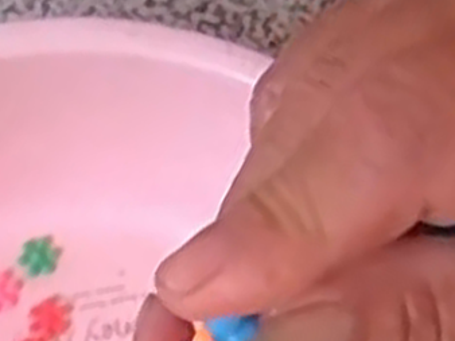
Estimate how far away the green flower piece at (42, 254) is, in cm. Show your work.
Edge pixels: (18, 257), (60, 257)
Real size ≈ 2.9 cm
Size in pixels = 60 - 18 = 42 px
Focal length ≈ 1070 px
Distance = focal length * real size / size in pixels = 1070 * 2.9 / 42 = 73.9 cm
